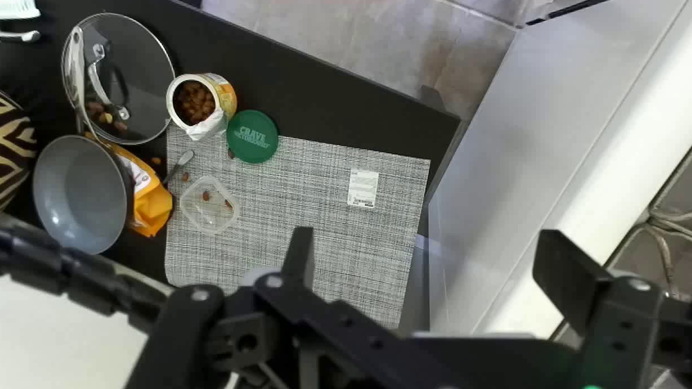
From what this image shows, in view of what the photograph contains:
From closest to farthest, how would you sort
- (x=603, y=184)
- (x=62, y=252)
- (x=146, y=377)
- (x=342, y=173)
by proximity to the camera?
(x=146, y=377) → (x=62, y=252) → (x=603, y=184) → (x=342, y=173)

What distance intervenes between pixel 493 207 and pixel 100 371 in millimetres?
745

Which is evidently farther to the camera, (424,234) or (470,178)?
(424,234)

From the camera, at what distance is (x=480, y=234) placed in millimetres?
740

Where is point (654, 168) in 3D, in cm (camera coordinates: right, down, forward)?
(32.3, -2.8, 43.2)

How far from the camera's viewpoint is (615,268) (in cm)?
47.7

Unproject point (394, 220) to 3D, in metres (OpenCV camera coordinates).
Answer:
(0.081, 0.044, 0.687)

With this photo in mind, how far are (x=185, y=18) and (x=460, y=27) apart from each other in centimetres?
90.8

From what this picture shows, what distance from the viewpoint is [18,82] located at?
71.1 cm

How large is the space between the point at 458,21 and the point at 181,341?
4.476ft

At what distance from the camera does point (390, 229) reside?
0.692 metres

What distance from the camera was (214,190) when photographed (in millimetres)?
723

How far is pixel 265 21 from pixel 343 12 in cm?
26.3

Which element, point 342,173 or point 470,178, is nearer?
point 342,173

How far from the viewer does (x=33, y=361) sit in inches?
26.46

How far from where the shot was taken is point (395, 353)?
0.261ft

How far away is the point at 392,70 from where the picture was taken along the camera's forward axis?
134.9 cm

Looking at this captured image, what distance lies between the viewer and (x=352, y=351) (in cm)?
8.2

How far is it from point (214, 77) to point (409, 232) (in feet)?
1.298

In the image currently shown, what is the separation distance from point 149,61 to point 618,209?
681 millimetres

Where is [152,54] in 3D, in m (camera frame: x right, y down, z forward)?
(-0.304, -0.221, 0.651)

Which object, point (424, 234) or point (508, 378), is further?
point (424, 234)

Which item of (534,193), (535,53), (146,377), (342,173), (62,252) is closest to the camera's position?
(146,377)
